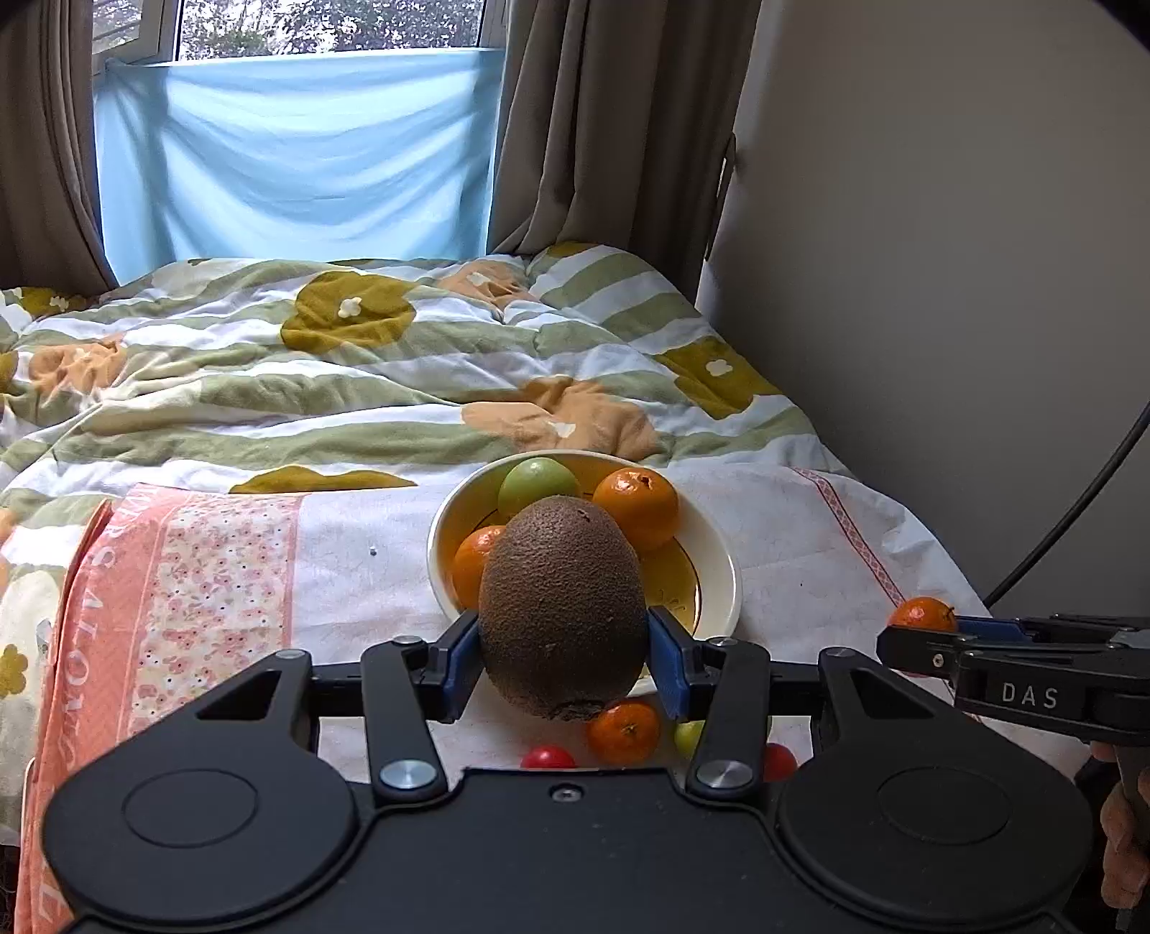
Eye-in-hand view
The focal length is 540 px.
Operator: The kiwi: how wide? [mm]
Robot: about 42 millimetres
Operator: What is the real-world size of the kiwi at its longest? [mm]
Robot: about 60 millimetres
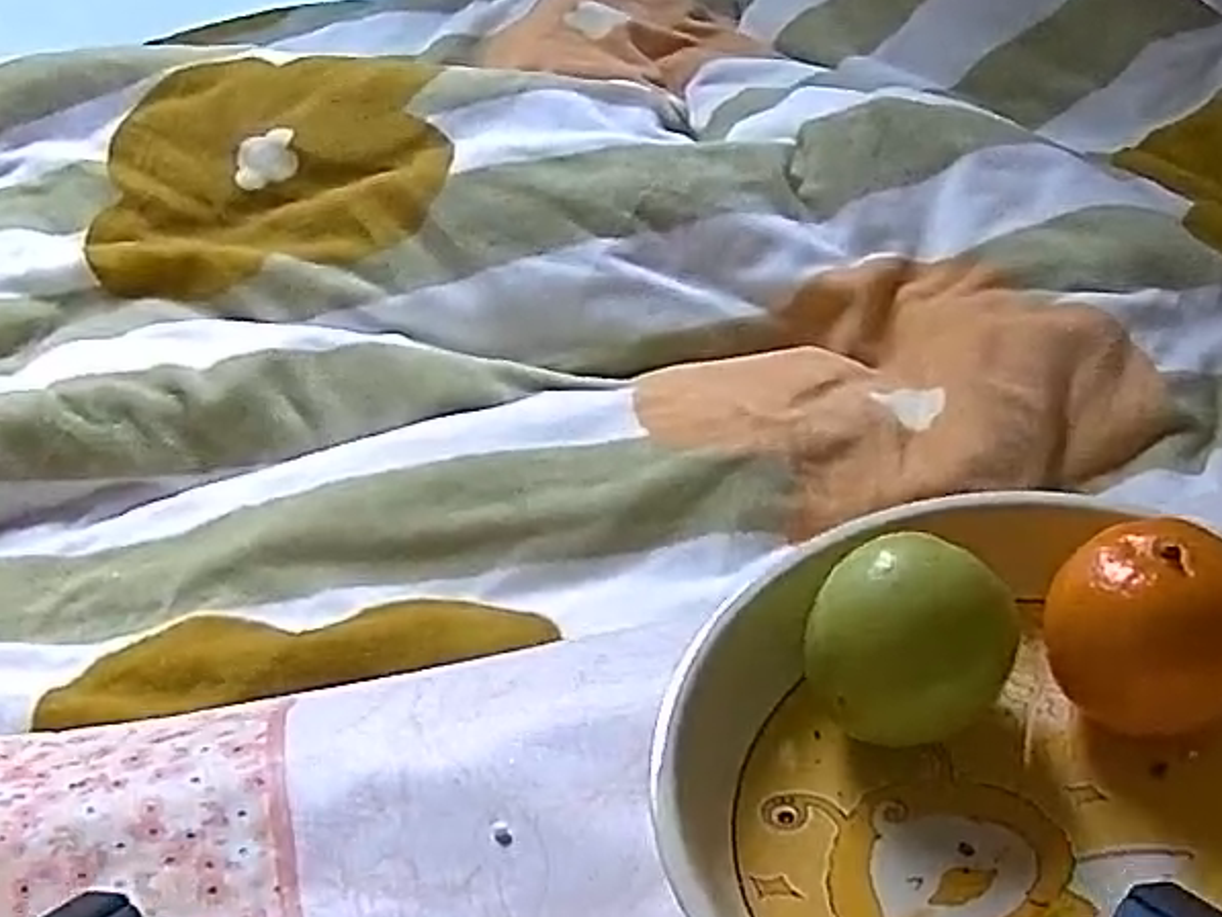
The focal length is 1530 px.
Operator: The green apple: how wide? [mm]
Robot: about 53 millimetres
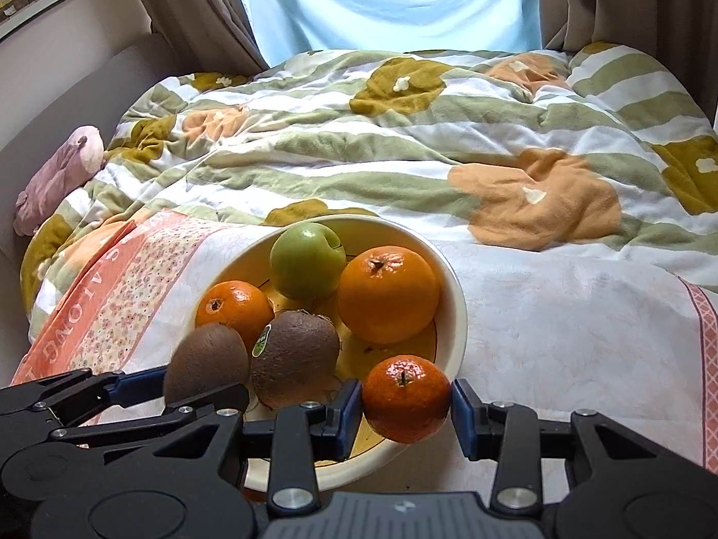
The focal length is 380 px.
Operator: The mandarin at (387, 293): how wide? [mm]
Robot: about 60 millimetres
